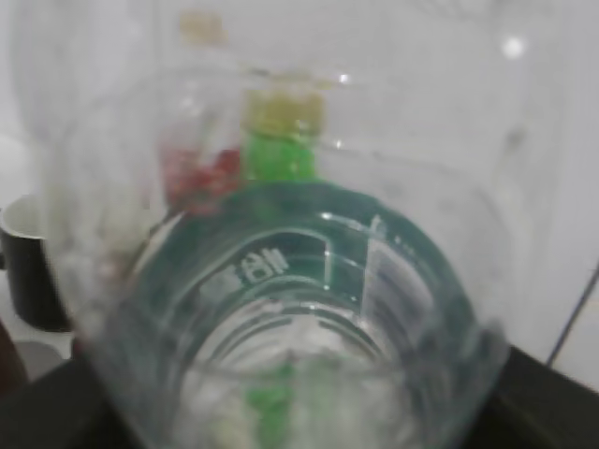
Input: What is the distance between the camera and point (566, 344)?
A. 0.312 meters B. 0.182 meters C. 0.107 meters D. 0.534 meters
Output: A
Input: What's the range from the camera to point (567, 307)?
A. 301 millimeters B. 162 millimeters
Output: A
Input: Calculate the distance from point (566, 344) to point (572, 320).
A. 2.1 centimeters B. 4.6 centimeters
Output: A
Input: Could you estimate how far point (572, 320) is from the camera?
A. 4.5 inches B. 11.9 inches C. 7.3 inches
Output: B
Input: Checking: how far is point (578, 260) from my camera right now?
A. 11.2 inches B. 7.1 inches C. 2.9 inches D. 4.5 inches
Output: A
